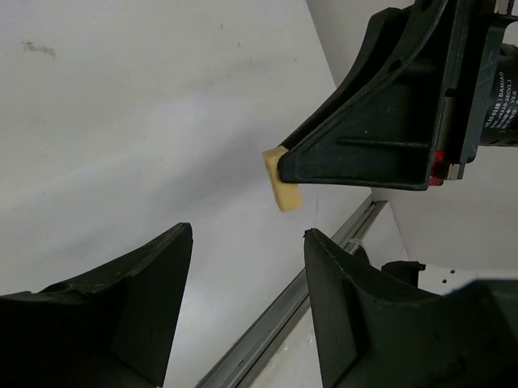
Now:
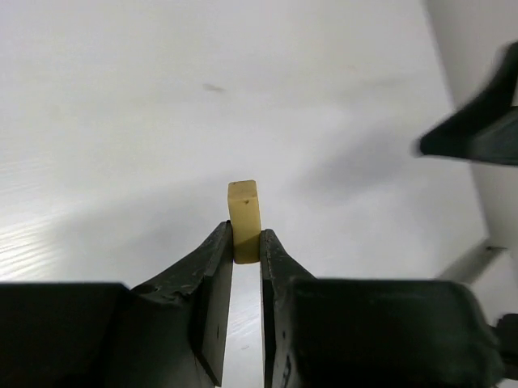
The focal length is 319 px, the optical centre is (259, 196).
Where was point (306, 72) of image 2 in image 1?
[168, 31]
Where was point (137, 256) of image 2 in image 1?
out of view
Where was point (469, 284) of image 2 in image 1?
[359, 239]
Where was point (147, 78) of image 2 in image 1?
out of view
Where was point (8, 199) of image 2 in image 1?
out of view
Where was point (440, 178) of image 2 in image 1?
hidden
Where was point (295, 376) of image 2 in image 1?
on the gripper
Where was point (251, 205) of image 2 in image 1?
moved
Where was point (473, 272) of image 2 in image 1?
[361, 228]
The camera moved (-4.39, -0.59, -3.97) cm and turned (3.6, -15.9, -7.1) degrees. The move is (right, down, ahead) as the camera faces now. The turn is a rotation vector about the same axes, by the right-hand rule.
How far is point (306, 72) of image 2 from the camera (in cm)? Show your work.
In image 1: (168, 31)
Lens distortion: small
Corrected for the turn = (168, 31) rotated by (-3.6, 15.9, 7.1) degrees = (278, 56)
Shift in x = 278 - 306 = -28 px
Pixels from centre = 278 - 259 = 19 px
Depth = (focal length * move right - pixels from centre * move ahead) / shift = (319 * (-4.39) - 19 * (-3.97)) / (-28) = (-1400.41 - (-75.43)) / (-28) = -1324.98 / (-28) = 47.3 cm
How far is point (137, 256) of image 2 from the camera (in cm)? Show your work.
In image 1: out of view, so can't triangulate
Depth by eye ~ 32.0 cm
